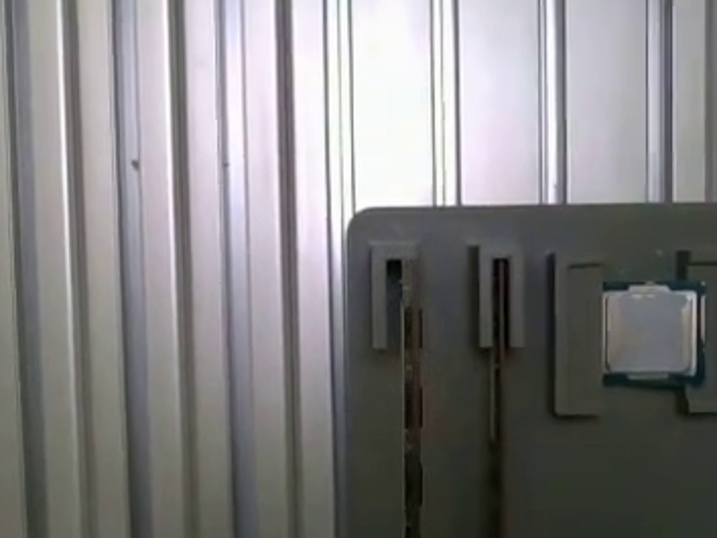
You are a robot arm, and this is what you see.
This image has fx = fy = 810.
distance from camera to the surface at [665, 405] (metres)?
0.288m
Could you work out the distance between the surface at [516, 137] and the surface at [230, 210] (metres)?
0.109m
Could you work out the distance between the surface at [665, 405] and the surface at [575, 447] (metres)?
0.036m
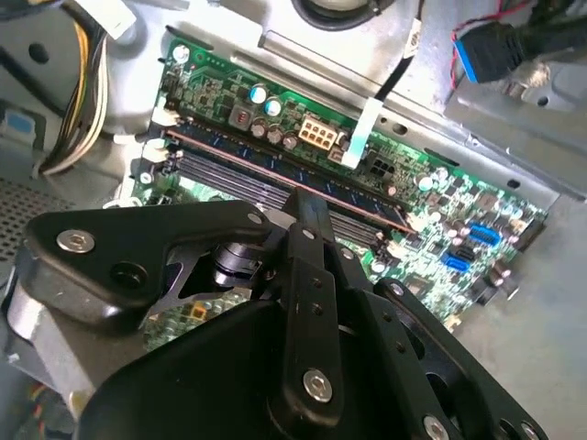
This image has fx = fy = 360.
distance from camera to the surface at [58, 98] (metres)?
0.200m
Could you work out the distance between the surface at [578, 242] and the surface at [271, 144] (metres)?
0.185m
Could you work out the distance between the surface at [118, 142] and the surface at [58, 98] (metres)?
0.041m
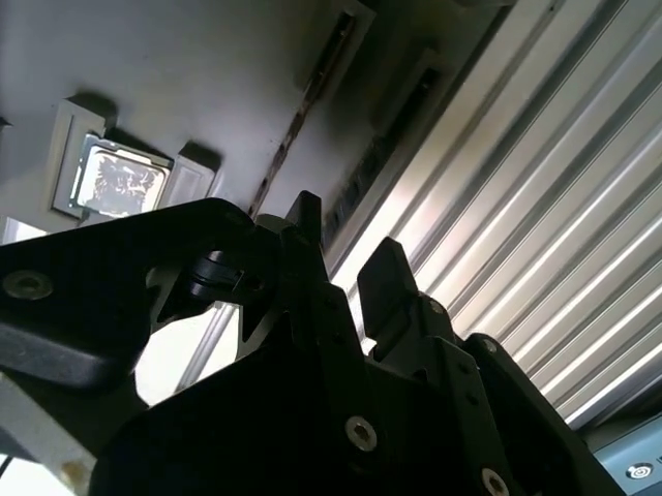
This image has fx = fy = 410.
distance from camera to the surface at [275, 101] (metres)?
0.172m
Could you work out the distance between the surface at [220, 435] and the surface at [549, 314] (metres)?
0.238m
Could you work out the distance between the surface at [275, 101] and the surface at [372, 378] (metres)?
0.130m
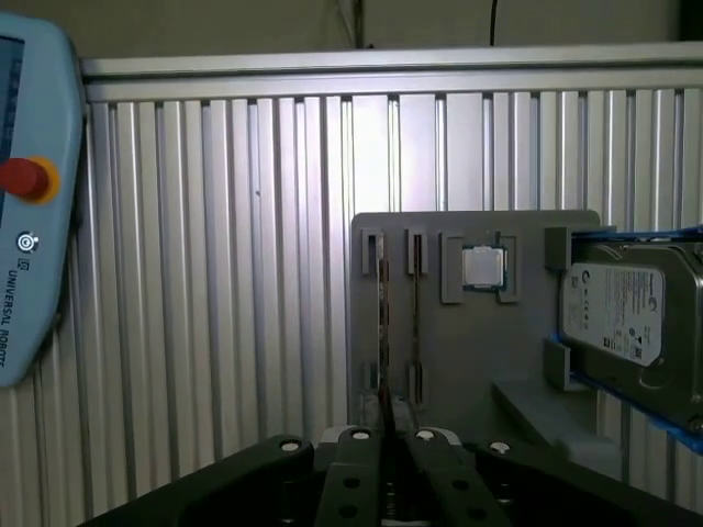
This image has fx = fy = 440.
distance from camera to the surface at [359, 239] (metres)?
0.356m
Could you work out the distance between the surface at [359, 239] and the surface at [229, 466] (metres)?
0.270m
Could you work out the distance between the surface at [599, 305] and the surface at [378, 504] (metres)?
0.273m
